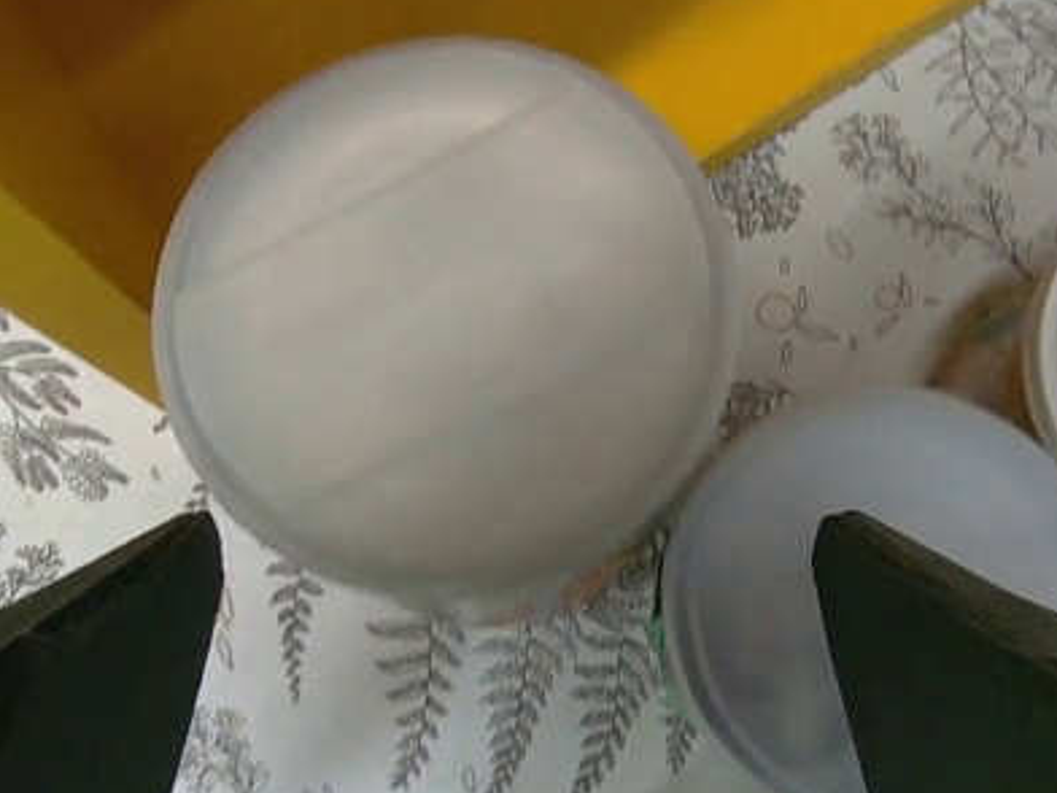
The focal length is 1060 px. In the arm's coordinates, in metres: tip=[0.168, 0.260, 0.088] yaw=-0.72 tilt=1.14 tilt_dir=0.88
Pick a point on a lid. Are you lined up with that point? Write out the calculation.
Lid: at (446, 338)
Going straight down, the gripper lands at: (519, 537)
Offset right in the picture ≈ -0.005 m
Offset up in the picture ≈ 0.016 m
Picture right, in the arm's axes = (cos(yaw), sin(yaw)) = (cos(-0.72), sin(-0.72)) = (0.752, -0.659)
Picture up, in the arm's axes = (-sin(yaw), cos(yaw)) = (0.659, 0.752)
Move = offset right × picture right + offset up × picture up = -0.005 × (0.752, -0.659) + 0.016 × (0.659, 0.752) = (0.007, 0.015) m
Goal = tip + move = (0.168, 0.260) + (0.007, 0.015) = (0.175, 0.275) m
Length of the move = √(0.007² + 0.015²) = 0.017 m
Lined up (within 0.02 m)? 0.017 < 0.02, so yes
